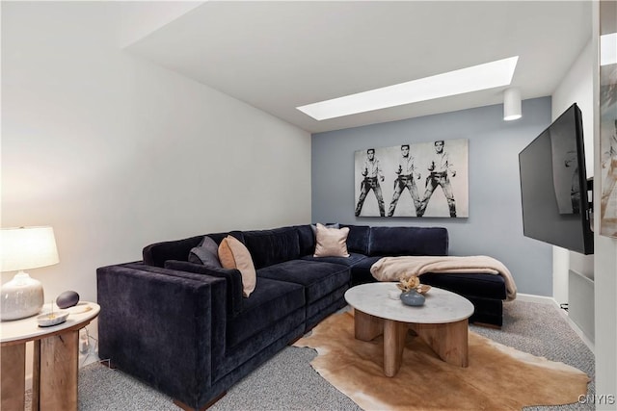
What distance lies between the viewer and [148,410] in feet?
5.07

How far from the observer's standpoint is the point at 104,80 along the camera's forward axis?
218cm

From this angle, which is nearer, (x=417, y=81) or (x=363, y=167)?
(x=417, y=81)

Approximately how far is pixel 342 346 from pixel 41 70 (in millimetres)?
2874

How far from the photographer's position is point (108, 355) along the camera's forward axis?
6.32 ft

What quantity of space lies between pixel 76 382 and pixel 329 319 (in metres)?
1.91

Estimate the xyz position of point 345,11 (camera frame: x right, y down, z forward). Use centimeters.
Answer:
(25, -129, 186)

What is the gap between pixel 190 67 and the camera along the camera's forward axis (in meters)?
2.62

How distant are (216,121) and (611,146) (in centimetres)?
307

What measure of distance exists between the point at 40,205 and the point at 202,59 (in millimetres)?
1653

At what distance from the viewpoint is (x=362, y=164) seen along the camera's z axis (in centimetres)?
437

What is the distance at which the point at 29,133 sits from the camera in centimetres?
181

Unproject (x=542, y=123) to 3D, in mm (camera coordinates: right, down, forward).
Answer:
(2743, -961, 3309)

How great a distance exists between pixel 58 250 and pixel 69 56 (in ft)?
4.49

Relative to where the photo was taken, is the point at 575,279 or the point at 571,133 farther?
the point at 575,279

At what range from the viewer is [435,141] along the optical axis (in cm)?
386

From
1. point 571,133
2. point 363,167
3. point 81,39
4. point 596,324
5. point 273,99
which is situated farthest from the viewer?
point 363,167

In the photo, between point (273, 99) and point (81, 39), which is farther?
point (273, 99)

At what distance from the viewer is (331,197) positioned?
470cm

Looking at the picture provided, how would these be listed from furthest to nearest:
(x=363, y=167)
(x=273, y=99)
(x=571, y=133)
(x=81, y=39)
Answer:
1. (x=363, y=167)
2. (x=273, y=99)
3. (x=81, y=39)
4. (x=571, y=133)

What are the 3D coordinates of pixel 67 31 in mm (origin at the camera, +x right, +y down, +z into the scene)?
(-1694, -1229, 1986)

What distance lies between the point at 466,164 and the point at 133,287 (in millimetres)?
3823

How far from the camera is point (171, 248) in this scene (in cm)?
219
